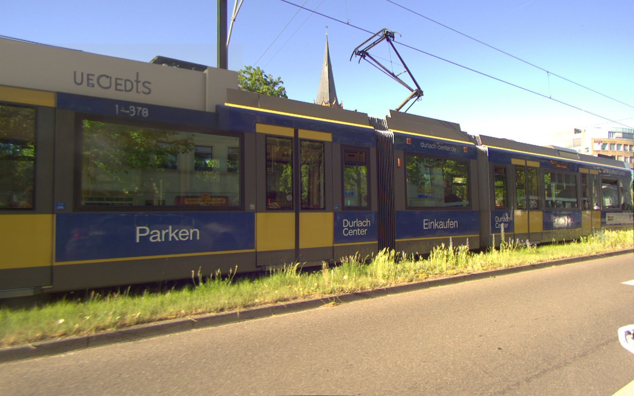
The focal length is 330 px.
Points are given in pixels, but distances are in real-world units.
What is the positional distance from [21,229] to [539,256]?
9905 millimetres

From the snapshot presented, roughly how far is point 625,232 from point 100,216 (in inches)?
624

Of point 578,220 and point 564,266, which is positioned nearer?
point 564,266

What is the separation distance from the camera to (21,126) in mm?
4026

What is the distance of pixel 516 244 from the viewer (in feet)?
29.5

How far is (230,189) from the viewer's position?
17.2ft

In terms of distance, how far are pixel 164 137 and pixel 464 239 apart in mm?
7084

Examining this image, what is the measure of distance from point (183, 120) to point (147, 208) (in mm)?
1374

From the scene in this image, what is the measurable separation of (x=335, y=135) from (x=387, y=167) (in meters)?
1.47

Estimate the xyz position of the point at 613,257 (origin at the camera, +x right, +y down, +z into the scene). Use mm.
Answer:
(7791, 1460, 8612)

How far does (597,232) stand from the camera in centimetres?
1183

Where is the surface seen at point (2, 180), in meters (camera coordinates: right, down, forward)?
(-3.77, -0.22, 3.87)

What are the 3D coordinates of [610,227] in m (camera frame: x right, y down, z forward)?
(10.91, 0.97, 12.18)

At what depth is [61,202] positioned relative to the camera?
417 centimetres

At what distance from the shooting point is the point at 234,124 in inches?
211

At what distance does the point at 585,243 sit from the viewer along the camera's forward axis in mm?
9748

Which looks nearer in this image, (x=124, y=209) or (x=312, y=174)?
(x=124, y=209)

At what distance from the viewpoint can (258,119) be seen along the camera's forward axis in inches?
219

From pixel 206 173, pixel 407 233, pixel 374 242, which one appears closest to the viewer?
pixel 206 173

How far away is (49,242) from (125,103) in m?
2.00

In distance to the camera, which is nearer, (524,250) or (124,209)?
(124,209)

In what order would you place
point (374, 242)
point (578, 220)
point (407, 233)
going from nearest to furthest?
point (374, 242) < point (407, 233) < point (578, 220)

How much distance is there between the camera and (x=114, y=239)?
4.44m
